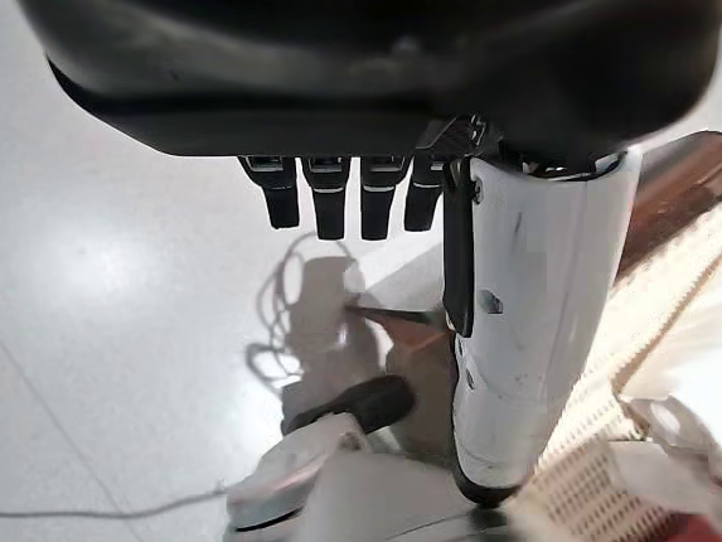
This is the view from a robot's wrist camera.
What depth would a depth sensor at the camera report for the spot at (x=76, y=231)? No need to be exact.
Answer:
~55cm
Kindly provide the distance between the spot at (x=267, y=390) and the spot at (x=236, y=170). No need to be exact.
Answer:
~31cm
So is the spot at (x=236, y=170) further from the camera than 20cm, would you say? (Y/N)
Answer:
Y
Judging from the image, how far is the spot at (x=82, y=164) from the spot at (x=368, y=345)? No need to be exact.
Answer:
~48cm
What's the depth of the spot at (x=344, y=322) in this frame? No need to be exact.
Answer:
~58cm
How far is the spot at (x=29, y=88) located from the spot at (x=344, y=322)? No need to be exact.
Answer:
~56cm
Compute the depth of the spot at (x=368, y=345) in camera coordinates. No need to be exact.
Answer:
~58cm
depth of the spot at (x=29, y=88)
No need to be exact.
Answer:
~57cm
